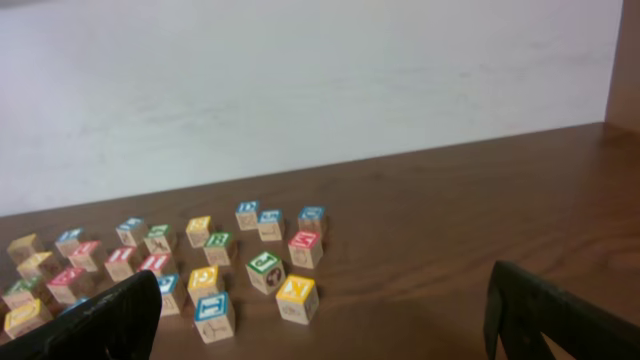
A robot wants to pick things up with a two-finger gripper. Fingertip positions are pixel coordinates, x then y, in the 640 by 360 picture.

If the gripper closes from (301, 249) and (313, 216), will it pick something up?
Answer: No

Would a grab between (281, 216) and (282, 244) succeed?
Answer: Yes

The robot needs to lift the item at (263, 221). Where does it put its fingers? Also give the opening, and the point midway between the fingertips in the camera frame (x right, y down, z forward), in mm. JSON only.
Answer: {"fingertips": [[253, 244], [290, 218]], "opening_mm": 70, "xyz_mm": [-61, 72, 448]}

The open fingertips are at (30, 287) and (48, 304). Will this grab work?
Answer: No

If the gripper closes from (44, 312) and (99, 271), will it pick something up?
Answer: Yes

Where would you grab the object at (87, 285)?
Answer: [[42, 310], [104, 274]]

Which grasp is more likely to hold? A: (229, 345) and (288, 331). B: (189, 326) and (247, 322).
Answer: B

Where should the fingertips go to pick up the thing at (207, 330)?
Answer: [[191, 328], [246, 316]]

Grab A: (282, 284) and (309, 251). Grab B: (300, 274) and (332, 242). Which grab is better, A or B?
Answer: B

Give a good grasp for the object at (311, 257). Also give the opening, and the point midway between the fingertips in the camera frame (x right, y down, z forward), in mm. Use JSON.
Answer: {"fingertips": [[298, 271], [323, 241]], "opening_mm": 58, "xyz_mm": [-7, 92, 389]}

